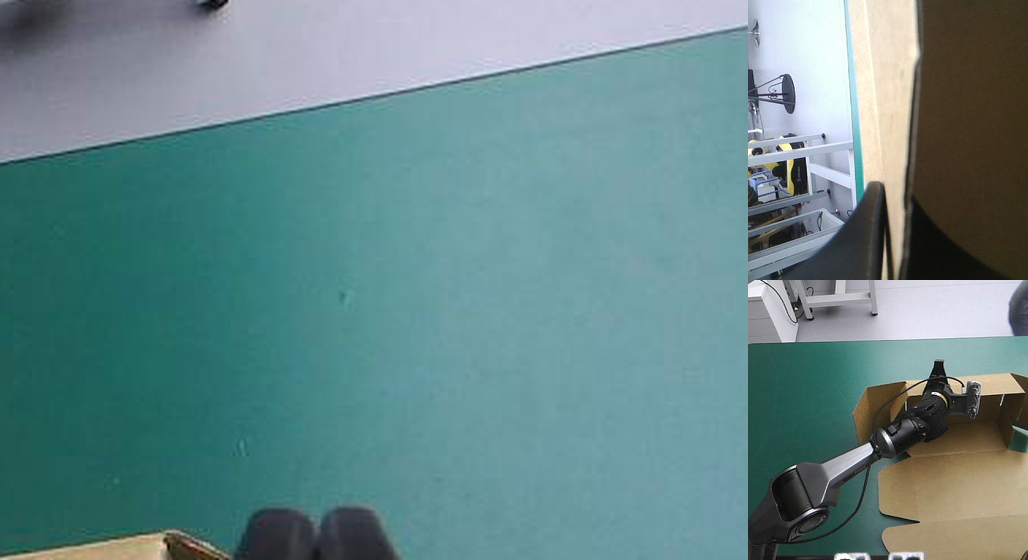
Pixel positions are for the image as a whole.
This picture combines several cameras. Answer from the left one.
> Quick check: how far is the spot at 670,114 from the spot at 57,35? In centimeters, please.
I get 172.0 cm.
> Going by depth from the camera, is the spot at 57,35 the nearer one relative to the teal-green cover located at 597,326? Yes or no?
no
> Is the spot at 572,378 out past 22 cm from the camera? Yes or no?
yes
> Check whether the distance from the camera to the spot at 670,114 is below 110 cm. Yes or no?
yes
> How far away does the spot at 64,204 sit from the point where this was shot? In centimeters, please.
Approximately 63.7 cm.
